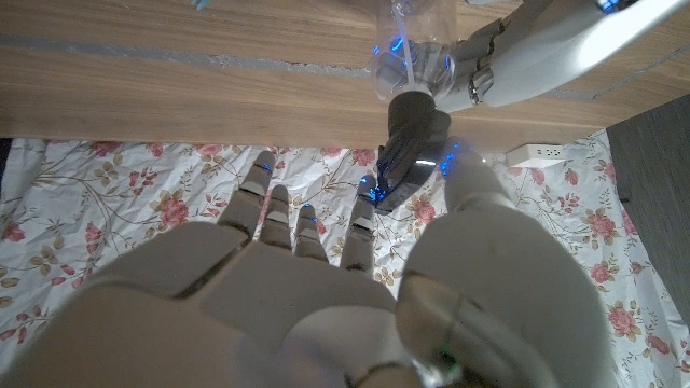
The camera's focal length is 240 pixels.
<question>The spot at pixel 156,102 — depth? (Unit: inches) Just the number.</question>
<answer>15.7</answer>
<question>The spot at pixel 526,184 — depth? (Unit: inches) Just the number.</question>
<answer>29.3</answer>
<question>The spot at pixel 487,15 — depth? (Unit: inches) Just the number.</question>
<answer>11.7</answer>
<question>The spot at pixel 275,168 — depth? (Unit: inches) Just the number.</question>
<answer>22.7</answer>
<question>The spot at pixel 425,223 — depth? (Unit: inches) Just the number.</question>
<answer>23.9</answer>
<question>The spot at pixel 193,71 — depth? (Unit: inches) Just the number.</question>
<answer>13.5</answer>
